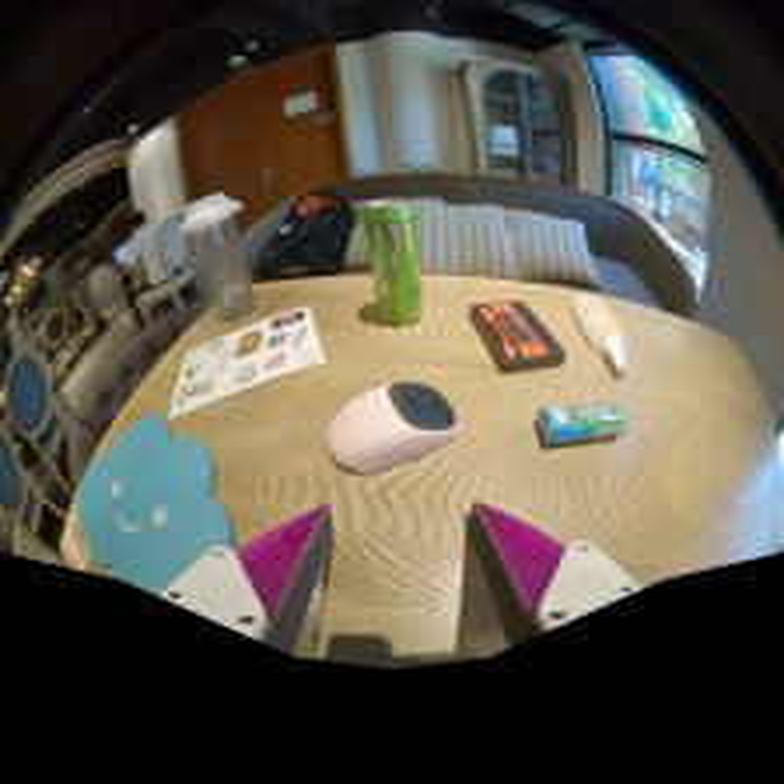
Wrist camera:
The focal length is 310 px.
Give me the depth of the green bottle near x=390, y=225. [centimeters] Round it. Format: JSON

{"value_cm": 28}

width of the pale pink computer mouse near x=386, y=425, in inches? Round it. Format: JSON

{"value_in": 2}

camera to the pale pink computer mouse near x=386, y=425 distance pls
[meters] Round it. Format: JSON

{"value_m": 0.23}

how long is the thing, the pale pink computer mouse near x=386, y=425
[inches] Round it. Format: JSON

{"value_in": 4}

